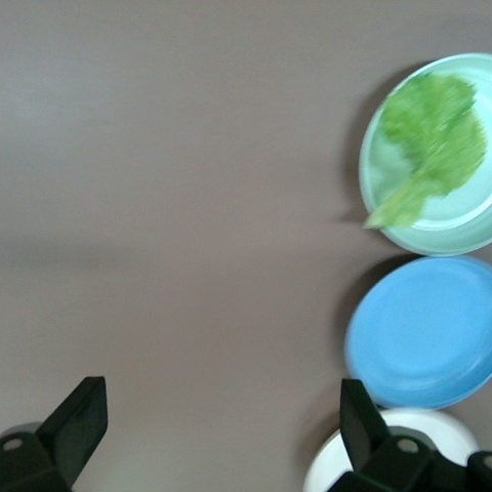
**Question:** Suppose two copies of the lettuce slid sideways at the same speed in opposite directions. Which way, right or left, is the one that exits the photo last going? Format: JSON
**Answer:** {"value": "left"}

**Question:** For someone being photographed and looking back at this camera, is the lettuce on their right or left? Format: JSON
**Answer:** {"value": "left"}

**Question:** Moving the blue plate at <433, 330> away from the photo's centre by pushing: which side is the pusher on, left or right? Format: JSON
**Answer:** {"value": "left"}

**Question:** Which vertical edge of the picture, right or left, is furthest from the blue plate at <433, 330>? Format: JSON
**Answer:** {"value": "left"}

